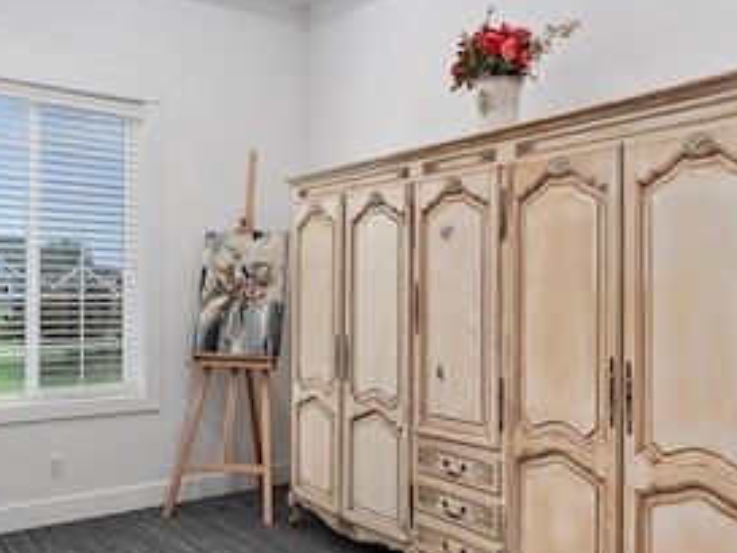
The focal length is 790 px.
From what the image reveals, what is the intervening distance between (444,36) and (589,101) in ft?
3.69

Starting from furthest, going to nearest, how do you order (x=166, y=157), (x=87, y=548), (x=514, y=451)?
(x=166, y=157)
(x=87, y=548)
(x=514, y=451)

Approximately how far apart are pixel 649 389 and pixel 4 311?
3469 mm

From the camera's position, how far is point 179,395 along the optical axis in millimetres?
4856

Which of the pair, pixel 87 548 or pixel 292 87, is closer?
pixel 87 548

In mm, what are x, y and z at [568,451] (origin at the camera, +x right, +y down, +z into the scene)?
(717, 627, 2829)

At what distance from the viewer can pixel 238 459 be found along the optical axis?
5068 millimetres

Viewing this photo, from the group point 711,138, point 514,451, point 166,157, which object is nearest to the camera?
point 711,138

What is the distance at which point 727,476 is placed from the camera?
2316mm

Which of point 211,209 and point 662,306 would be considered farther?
point 211,209

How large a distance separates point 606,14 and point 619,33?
0.41 feet

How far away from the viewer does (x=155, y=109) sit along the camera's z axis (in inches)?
188

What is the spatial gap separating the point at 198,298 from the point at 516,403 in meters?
2.48

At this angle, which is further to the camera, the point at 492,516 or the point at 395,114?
the point at 395,114

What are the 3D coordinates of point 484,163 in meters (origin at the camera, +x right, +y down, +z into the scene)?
(0.48, -0.47, 3.21)

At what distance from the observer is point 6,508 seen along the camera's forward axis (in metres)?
4.27

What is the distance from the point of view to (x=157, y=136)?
478cm

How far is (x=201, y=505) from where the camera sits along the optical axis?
477cm

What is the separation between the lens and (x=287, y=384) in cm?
526

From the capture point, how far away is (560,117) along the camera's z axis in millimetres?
2843

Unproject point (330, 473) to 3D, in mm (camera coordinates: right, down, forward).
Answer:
(-192, 1011, 4075)

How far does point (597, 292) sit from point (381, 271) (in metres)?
1.26

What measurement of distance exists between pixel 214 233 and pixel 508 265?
2.36m
